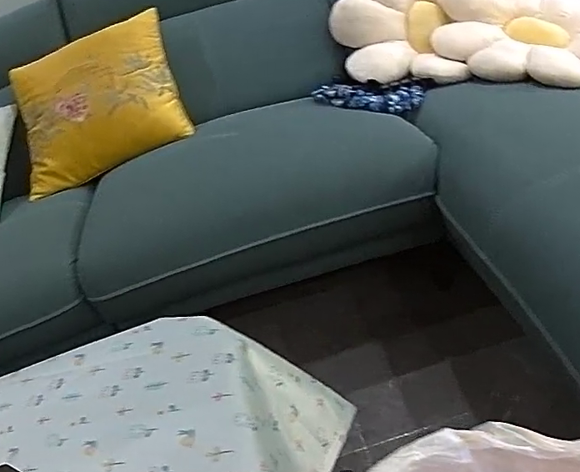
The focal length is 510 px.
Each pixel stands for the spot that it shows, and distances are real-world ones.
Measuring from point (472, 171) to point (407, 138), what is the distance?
6.87 inches

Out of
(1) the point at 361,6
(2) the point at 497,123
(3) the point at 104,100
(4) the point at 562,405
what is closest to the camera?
(4) the point at 562,405

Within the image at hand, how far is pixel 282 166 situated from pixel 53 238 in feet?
1.58

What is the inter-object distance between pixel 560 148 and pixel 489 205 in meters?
0.18

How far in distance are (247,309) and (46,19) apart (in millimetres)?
1035

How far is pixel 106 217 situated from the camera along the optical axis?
3.241 ft

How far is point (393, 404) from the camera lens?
3.040 ft

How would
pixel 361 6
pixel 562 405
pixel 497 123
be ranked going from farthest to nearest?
pixel 361 6 > pixel 497 123 > pixel 562 405

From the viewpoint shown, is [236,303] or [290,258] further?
[236,303]

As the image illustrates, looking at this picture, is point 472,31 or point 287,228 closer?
point 287,228

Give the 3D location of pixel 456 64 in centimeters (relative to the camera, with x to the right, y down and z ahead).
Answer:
(40.4, -44.5, 120.3)

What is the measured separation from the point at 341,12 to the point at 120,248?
86.3 cm

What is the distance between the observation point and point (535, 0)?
4.078ft

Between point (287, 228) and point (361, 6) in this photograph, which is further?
point (361, 6)

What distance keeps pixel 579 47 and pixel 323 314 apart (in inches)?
36.37

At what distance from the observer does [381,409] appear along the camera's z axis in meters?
0.92

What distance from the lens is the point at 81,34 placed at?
1329 mm

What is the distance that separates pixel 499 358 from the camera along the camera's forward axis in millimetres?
965

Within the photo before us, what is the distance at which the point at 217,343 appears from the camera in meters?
0.50

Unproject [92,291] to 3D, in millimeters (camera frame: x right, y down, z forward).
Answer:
(-362, 90, 899)

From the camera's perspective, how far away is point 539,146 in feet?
2.65

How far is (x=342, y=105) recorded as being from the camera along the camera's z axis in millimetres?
1137

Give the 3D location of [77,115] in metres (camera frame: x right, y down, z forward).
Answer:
(-0.504, -0.314, 1.164)
